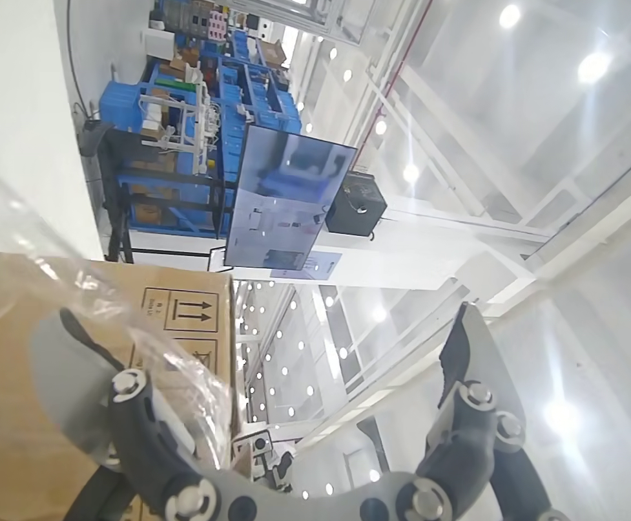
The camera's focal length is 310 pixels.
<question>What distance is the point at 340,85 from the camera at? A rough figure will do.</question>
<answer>21 ft</answer>
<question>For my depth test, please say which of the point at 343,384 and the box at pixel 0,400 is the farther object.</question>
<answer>the point at 343,384</answer>
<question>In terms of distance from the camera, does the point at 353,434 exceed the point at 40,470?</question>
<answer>yes</answer>
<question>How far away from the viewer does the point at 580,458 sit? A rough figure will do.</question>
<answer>12 ft</answer>
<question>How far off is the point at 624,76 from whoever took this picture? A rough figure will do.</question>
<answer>11 ft</answer>
